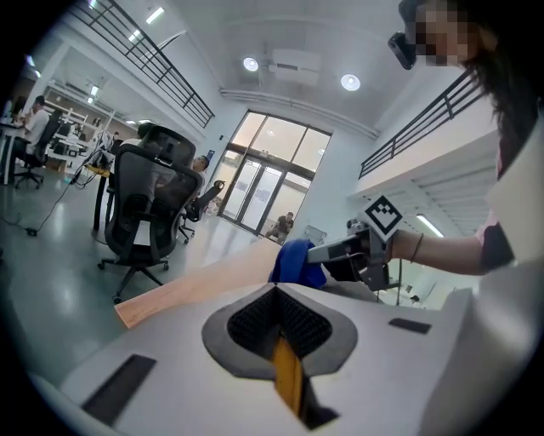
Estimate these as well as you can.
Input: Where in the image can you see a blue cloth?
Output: (293, 263)
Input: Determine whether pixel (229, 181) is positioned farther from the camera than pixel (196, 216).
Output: yes
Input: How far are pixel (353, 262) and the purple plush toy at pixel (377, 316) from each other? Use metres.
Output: I can't see the purple plush toy here.
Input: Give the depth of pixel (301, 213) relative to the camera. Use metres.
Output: about 3.94 meters
